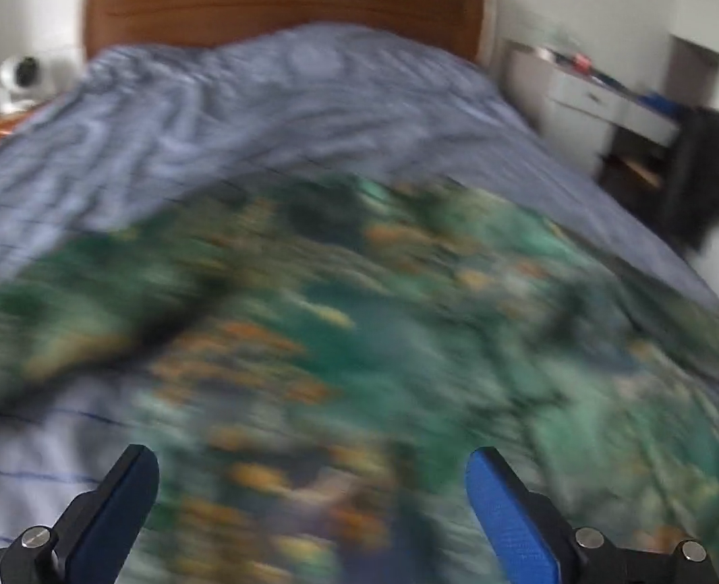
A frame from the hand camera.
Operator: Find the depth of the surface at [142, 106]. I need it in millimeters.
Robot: 950
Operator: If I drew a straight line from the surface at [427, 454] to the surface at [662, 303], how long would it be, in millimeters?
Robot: 388
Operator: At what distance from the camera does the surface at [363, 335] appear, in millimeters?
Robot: 348
